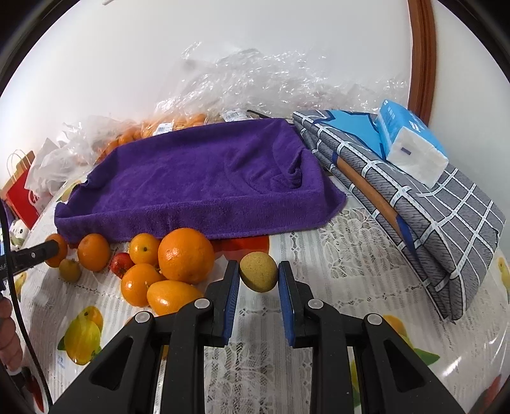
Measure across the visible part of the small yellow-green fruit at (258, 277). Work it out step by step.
Physical size: about 2.5 cm
Edge pixels: (258, 251), (258, 292)
Apparent size = 292 - 251 = 41 px
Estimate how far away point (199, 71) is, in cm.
35.0
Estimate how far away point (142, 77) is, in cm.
34.3
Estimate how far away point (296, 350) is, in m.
0.104
